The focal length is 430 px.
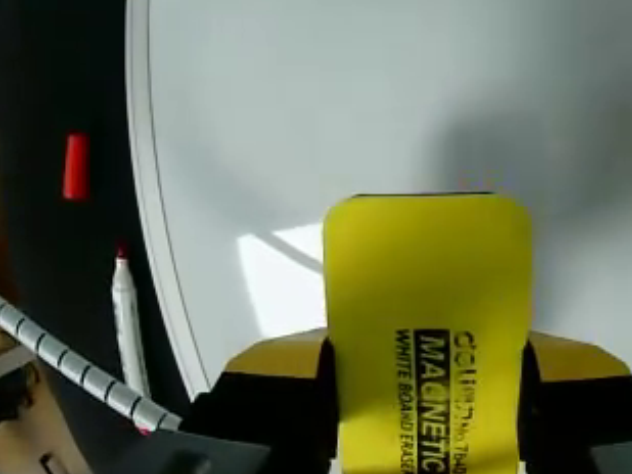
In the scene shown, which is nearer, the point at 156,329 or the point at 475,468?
the point at 475,468

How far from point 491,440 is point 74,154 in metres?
0.252

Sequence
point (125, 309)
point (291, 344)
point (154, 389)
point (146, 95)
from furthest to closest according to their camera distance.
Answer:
point (154, 389), point (125, 309), point (146, 95), point (291, 344)

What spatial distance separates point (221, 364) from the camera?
231mm

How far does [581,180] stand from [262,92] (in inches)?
6.01

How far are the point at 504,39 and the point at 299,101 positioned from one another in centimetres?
9.7

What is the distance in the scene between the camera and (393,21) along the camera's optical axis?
0.563ft

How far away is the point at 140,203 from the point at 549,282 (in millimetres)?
212

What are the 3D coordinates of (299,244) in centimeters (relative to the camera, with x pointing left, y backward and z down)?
(0.8, -20.3, 0.3)

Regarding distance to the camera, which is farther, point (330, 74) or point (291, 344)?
point (330, 74)

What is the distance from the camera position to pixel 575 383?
75mm

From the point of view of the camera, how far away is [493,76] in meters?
0.164

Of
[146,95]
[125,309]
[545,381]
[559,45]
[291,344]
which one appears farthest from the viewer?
[125,309]

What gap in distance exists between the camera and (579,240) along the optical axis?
16.7 centimetres

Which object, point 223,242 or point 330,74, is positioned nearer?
point 330,74

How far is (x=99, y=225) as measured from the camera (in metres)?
0.245

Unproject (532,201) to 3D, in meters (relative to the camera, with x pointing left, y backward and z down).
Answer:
(-0.094, -0.171, -0.014)

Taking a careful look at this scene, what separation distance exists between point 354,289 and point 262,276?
0.390 ft

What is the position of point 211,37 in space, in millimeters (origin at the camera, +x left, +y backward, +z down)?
(57, -197, -96)

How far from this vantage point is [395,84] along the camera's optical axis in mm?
177

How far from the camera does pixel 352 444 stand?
0.103 metres

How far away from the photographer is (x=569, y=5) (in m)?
0.147

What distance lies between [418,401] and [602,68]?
161 millimetres
